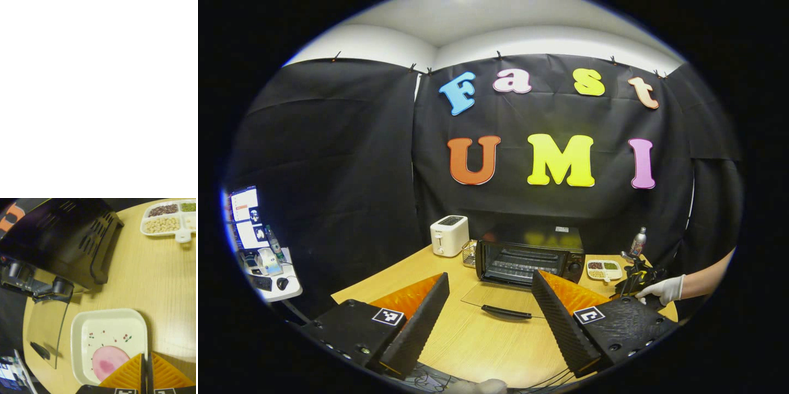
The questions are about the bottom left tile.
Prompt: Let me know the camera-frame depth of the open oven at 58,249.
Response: The camera is 15.3 centimetres from the open oven at 58,249.

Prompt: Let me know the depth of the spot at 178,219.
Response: The camera is 14.2 centimetres from the spot at 178,219.

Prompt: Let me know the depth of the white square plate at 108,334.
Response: The camera is 17.7 centimetres from the white square plate at 108,334.

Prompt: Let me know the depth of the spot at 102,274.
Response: The camera is 21.0 centimetres from the spot at 102,274.

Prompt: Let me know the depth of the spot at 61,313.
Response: The camera is 29.6 centimetres from the spot at 61,313.

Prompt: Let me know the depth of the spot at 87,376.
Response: The camera is 18.3 centimetres from the spot at 87,376.

